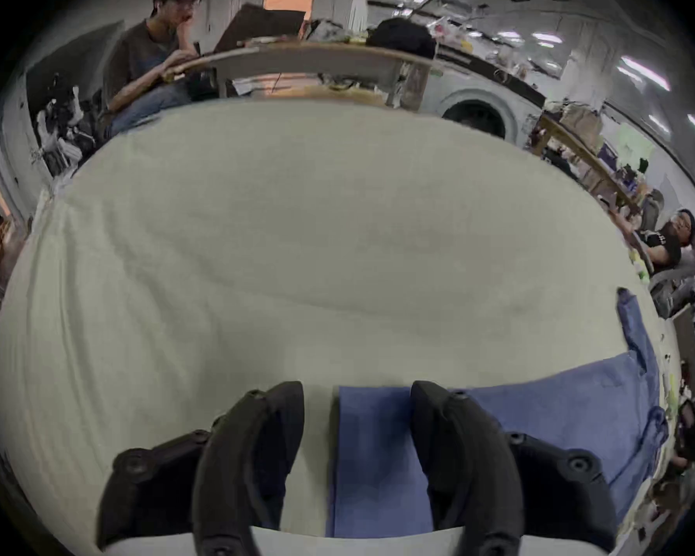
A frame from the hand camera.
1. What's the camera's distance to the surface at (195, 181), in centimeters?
20.8 centimeters
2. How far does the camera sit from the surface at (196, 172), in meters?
0.217 meters
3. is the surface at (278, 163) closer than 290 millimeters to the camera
yes
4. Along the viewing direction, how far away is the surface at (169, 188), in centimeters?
20.4 centimeters
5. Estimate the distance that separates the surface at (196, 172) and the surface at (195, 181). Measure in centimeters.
2.3 centimeters
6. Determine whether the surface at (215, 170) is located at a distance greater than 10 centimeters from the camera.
yes
